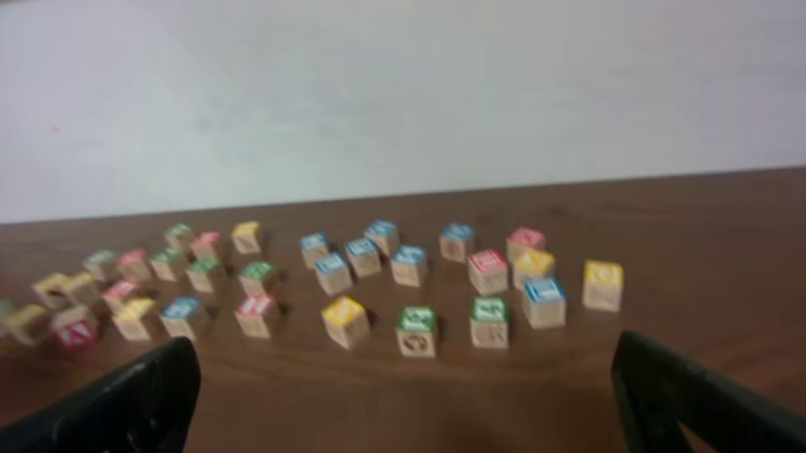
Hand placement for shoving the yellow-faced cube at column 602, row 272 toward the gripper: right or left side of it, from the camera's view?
Right.

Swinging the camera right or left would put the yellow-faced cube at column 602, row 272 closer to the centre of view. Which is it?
Right.

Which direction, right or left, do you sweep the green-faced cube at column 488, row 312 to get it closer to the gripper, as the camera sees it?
Left.

